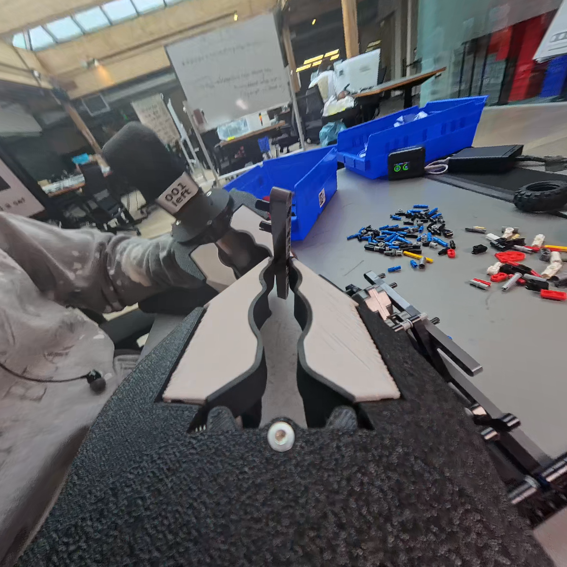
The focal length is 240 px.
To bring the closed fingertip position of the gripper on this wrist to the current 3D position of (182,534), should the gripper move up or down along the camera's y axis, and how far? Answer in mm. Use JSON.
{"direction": "down", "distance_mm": 56}

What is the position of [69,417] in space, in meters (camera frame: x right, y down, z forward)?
(-0.189, 0.118, 0.210)

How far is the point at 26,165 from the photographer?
404.2cm

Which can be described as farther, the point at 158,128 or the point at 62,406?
the point at 158,128

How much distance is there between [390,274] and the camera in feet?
1.017

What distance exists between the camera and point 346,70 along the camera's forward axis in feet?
11.804

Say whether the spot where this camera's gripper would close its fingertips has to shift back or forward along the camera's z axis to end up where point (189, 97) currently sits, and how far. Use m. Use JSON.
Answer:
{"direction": "forward", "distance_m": 1.841}

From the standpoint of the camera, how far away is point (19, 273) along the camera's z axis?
0.904 feet

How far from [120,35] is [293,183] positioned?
7182 millimetres

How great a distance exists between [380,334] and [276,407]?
0.164 metres

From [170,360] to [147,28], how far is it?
7.576m

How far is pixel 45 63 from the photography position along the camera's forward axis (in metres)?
4.845

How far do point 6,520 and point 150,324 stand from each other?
1.062ft

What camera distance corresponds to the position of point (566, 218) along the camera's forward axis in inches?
11.87

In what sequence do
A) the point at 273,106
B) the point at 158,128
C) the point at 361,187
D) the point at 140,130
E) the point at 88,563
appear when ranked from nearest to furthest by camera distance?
the point at 88,563, the point at 140,130, the point at 361,187, the point at 158,128, the point at 273,106

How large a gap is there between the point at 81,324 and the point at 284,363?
0.257 m

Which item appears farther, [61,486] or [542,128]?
[542,128]

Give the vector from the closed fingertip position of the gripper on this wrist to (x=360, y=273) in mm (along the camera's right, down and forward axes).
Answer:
(106, 0, 175)

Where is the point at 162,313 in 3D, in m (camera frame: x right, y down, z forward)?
(-0.192, 0.048, 0.379)

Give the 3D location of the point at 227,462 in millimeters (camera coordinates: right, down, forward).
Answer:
(-11, 36, 47)

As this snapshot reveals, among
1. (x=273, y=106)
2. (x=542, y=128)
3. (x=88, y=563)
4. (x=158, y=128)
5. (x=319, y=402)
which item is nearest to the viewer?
(x=88, y=563)

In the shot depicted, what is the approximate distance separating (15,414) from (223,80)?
2.561 m

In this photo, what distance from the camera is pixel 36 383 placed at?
216 millimetres

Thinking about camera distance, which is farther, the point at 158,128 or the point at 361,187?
the point at 158,128

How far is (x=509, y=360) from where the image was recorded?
0.626ft

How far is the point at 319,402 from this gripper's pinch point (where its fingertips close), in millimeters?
95

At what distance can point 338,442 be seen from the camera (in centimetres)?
5.1
